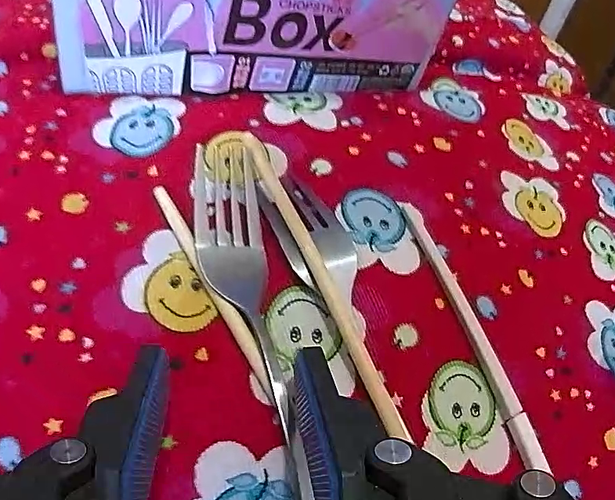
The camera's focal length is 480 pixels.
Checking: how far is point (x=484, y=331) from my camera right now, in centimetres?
16.1 cm
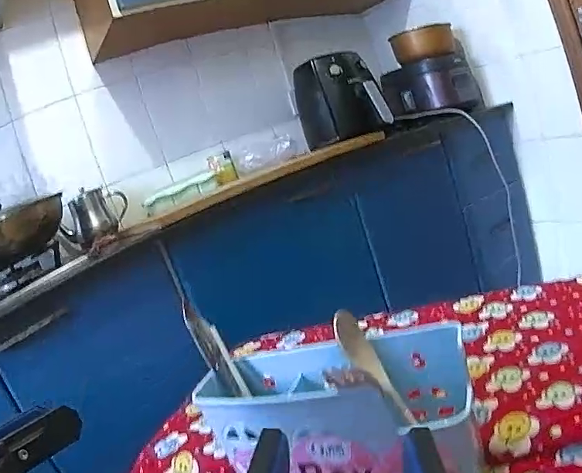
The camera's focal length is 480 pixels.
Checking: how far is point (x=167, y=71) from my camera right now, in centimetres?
140.5 cm
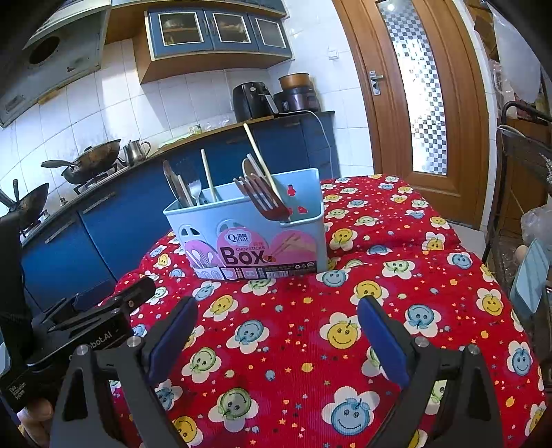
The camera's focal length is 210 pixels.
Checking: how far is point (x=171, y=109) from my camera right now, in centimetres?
102.0 cm
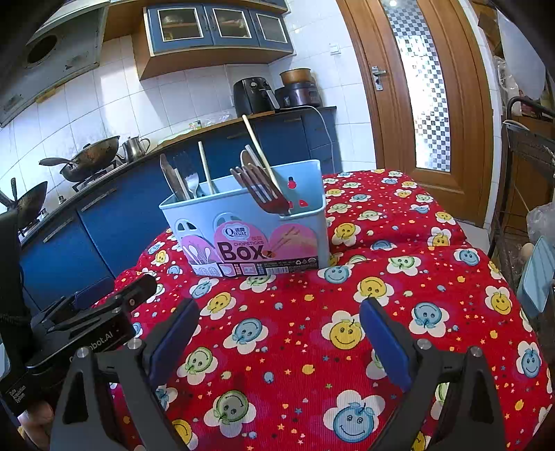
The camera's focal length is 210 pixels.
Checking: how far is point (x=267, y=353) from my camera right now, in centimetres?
15.7 cm
